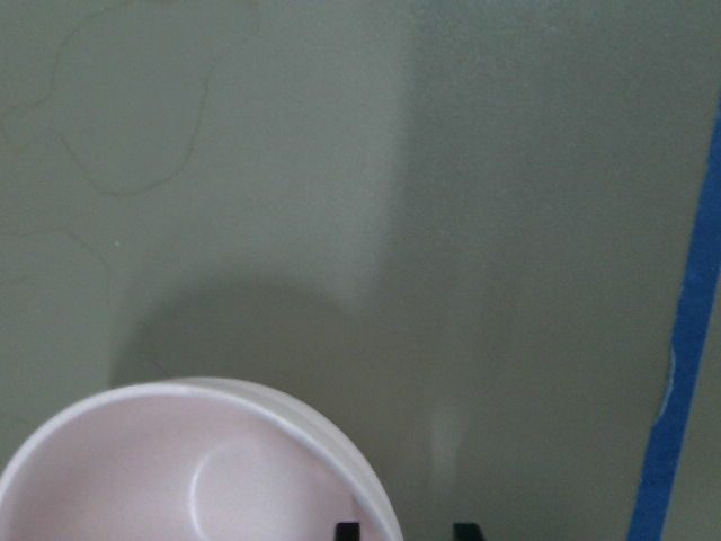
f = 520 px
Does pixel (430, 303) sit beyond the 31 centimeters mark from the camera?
No
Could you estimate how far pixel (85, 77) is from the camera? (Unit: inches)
7.5 inches
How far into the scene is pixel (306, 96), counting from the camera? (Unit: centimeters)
17.7 centimeters
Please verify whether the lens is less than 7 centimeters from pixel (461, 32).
No
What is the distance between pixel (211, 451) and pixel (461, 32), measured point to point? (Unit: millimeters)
164 millimeters
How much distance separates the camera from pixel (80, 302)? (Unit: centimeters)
19.5 centimeters
